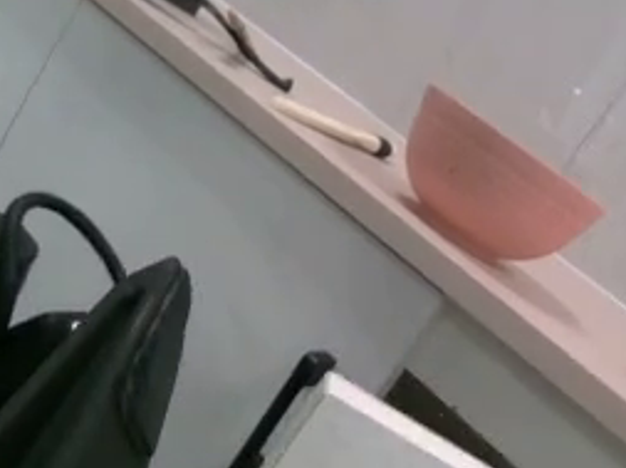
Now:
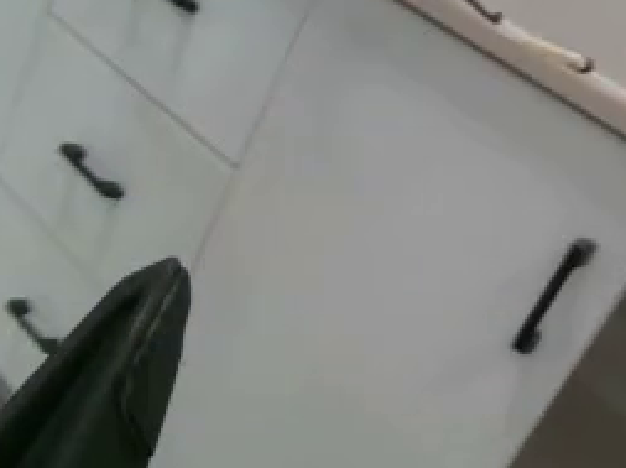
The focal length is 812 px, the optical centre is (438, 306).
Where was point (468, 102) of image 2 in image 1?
[212, 175]
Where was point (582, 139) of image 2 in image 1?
[330, 233]
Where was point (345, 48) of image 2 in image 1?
[87, 95]
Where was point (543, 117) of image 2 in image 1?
[290, 201]
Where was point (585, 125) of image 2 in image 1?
[334, 215]
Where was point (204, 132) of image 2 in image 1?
out of view
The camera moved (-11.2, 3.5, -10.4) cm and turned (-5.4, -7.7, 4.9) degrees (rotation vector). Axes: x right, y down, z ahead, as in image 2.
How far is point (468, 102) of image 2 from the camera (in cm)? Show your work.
Match in image 1: (212, 175)
Lens distortion: small
Without the rotation = (212, 175) rotated by (5.4, 7.7, -4.9) degrees = (310, 115)
Parallax in x = 310 - 468 = -158 px
Pixels from centre = 310 - 438 = -128 px
Depth = (focal length * move right - pixels from centre * move ahead) / parallax = (812 * (-11.2) - (-128) * (-10.4)) / (-158) = (-9094.4 - 1331.2) / (-158) = -10425.6 / (-158) = 66.0 cm
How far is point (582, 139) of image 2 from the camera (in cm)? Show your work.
Match in image 1: (330, 233)
Lens distortion: small
Without the rotation = (330, 233) rotated by (5.4, 7.7, -4.9) degrees = (430, 161)
Parallax in x = 430 - 582 = -152 px
Pixels from centre = 430 - 438 = -8 px
Depth = (focal length * move right - pixels from centre * move ahead) / parallax = (812 * (-11.2) - (-8) * (-10.4)) / (-152) = (-9094.4 - 83.2) / (-152) = -9177.6 / (-152) = 60.4 cm
